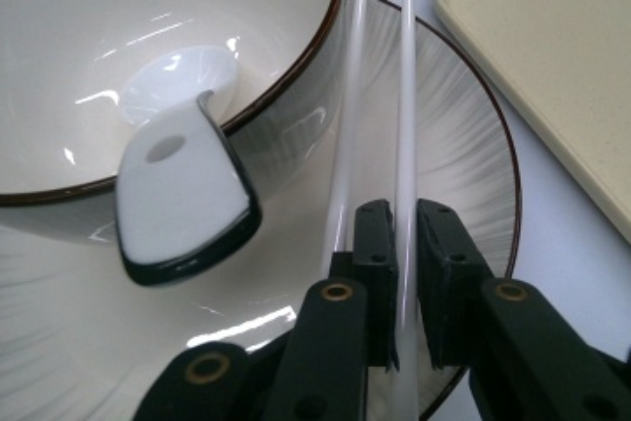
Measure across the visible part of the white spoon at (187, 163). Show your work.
Real span ≈ 1.7 cm
Opposite edges: (119, 174), (235, 156)
Apparent span = √((235 - 119)² + (174 - 156)²) = 117 px
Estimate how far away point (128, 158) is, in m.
0.056
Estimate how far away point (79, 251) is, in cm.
13.3
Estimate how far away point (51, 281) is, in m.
0.127
